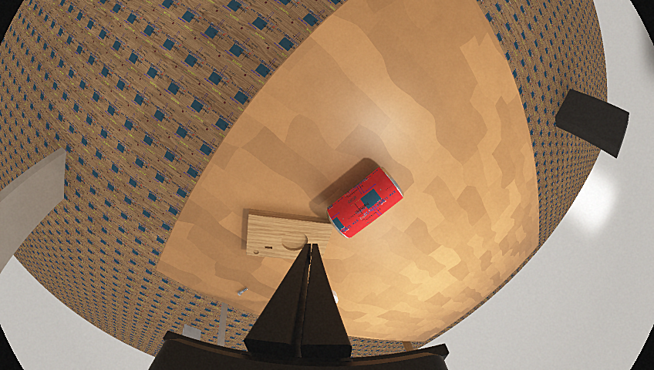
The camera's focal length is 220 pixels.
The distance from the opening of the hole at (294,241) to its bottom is 7 mm.
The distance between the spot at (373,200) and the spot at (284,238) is 186 mm.
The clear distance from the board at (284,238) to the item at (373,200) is 9 mm.
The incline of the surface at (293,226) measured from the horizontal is 0°.
